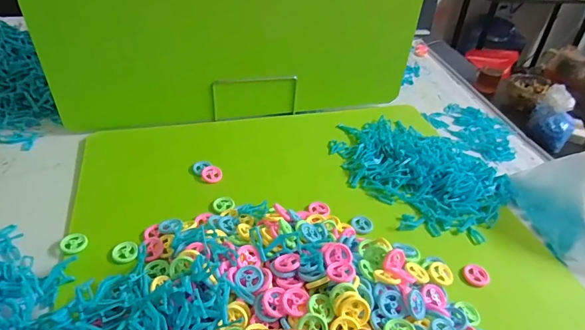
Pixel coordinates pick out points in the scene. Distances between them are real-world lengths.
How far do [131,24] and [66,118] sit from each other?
232 mm

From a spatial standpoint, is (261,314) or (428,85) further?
(428,85)

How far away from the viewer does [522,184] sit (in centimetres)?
57.7

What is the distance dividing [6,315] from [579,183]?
0.657 metres

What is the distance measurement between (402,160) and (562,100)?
497mm

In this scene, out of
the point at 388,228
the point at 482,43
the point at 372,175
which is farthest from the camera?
the point at 482,43

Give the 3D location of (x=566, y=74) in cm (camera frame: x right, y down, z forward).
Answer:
(71.1, -23.5, 102.3)

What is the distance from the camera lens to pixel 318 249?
0.440m

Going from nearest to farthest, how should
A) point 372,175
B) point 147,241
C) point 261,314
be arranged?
point 261,314
point 147,241
point 372,175

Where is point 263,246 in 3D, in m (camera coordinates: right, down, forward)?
(-0.032, 0.092, 0.443)

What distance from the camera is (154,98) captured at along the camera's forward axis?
0.793m

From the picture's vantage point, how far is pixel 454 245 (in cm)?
52.2

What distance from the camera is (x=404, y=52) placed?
2.319ft

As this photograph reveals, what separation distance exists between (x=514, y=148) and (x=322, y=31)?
408mm

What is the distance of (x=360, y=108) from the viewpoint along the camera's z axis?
0.729m

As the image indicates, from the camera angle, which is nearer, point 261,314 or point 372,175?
point 261,314

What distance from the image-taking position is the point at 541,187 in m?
0.543

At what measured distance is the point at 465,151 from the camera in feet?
2.193

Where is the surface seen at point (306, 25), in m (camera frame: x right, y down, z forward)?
(0.027, -0.273, 0.774)

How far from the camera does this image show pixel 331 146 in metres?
0.654

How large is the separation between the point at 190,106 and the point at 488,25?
1207mm

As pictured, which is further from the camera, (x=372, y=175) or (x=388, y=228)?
(x=372, y=175)

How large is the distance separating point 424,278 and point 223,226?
247 millimetres
